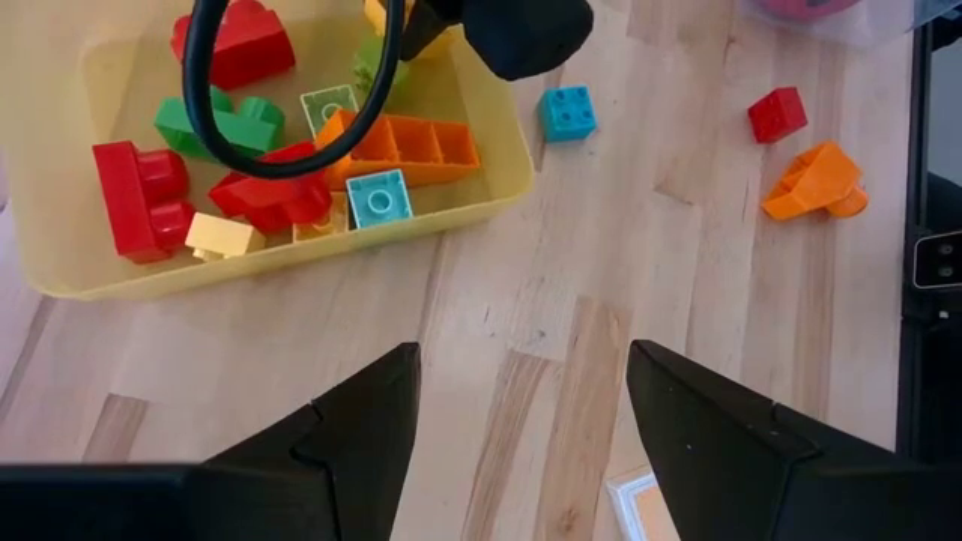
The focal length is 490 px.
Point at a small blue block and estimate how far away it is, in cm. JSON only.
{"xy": [565, 111], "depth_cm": 34.1}
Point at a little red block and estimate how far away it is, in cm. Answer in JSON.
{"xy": [776, 114], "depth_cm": 37.4}
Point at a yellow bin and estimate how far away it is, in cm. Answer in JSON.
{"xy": [92, 68], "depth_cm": 30.5}
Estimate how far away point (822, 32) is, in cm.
42.5
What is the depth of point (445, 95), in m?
0.348
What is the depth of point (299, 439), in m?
0.063
